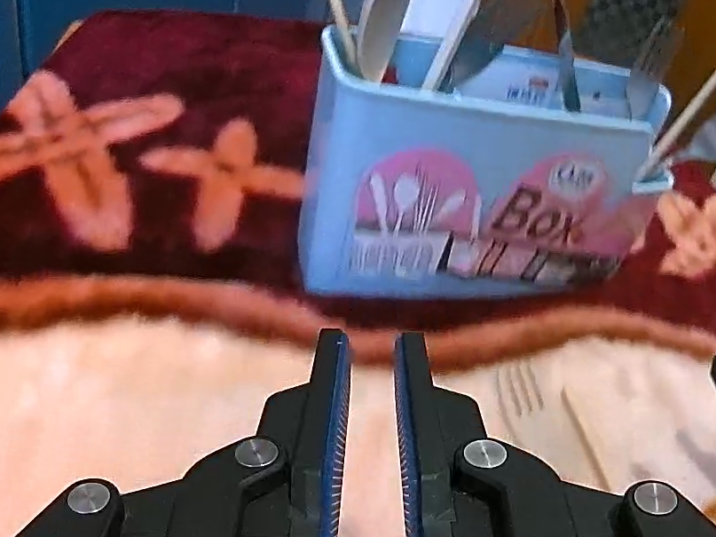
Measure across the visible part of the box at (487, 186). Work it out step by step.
Physical span ≈ 12.0 cm
Edges: (477, 296), (499, 58)
Span in the image = √((499 − 477)² + (296 − 58)²) = 239 px
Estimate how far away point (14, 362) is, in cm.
18.2
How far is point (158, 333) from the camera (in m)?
0.213
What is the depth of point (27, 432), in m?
0.162
